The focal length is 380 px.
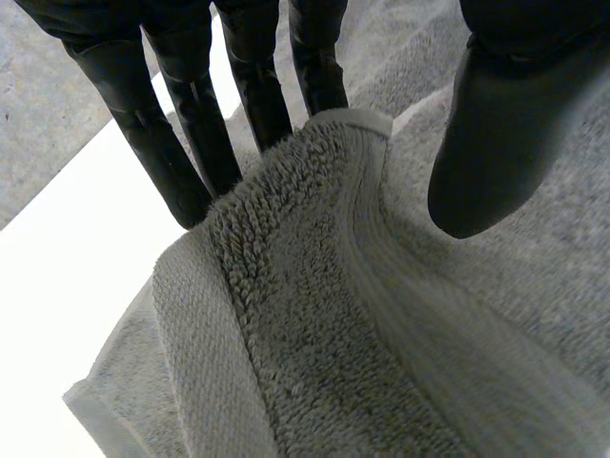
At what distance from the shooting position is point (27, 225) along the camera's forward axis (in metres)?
0.531

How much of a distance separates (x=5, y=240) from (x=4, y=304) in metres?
0.167

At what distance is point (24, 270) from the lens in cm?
44.9

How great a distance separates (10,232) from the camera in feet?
1.793

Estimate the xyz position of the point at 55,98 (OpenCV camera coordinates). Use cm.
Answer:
(-39.2, -20.9, 58.0)

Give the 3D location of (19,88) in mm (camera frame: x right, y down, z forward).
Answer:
(-424, -213, 549)

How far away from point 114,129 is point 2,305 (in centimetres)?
30.8

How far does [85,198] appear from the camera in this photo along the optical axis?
487 mm

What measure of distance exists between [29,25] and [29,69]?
0.196 ft

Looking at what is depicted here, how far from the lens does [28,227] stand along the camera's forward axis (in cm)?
52.7

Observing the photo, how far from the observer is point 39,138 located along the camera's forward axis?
0.581 metres

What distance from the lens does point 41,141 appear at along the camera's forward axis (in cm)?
58.4

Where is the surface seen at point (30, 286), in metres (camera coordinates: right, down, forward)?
(-0.311, 0.062, 0.418)

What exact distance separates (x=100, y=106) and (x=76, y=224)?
0.270 meters

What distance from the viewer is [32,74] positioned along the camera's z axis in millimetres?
554

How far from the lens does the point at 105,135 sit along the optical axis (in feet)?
1.970
